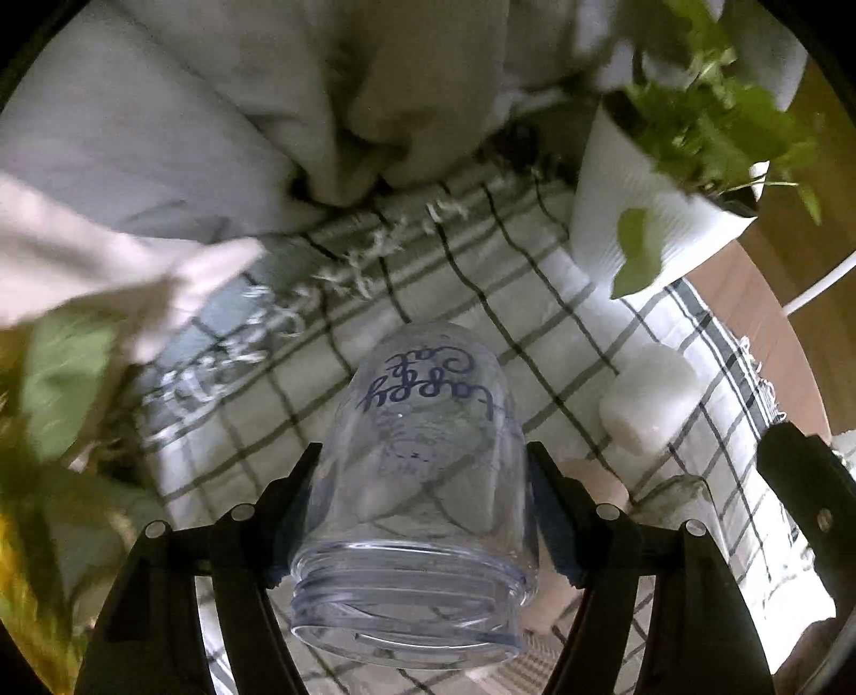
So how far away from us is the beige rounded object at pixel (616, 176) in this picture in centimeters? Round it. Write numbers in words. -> Sixteen centimetres
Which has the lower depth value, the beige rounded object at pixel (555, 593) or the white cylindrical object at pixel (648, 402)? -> The beige rounded object
